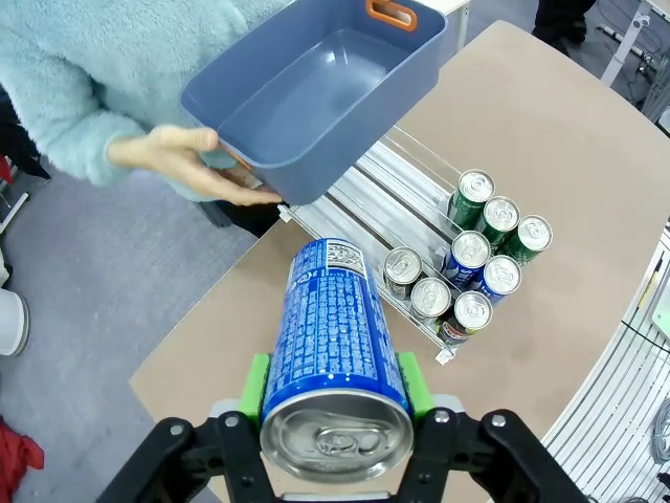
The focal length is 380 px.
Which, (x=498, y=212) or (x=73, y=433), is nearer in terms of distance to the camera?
(x=498, y=212)

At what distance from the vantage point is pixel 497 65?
718mm

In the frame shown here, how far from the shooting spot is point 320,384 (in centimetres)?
10.1

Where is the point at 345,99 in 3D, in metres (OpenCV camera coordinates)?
(0.012, -0.196, 0.449)

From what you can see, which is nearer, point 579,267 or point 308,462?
point 308,462

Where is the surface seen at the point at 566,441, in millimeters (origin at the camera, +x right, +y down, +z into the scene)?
(469, 382, 599)

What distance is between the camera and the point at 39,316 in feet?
5.431

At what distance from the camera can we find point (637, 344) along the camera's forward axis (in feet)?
2.070

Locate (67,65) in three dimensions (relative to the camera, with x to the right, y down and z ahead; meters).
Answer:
(-0.339, -0.237, 0.344)

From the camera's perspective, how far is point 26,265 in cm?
178.0

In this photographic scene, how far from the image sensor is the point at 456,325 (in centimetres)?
46.8

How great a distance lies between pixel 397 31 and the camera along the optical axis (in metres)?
0.435

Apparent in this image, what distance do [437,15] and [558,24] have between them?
6.624 feet

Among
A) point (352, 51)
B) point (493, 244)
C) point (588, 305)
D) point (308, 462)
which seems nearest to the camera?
point (308, 462)

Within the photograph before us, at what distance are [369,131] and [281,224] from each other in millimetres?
330

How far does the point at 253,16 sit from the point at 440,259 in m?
0.467

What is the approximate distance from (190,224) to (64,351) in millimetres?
994

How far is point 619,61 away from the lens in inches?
47.03

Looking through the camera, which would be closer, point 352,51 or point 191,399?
point 352,51

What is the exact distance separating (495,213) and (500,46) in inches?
20.92

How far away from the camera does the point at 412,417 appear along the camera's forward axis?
0.353ft

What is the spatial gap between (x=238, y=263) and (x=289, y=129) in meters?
0.294

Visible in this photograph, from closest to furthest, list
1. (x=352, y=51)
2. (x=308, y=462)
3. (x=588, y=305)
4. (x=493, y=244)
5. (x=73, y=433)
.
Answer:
(x=308, y=462), (x=352, y=51), (x=493, y=244), (x=588, y=305), (x=73, y=433)
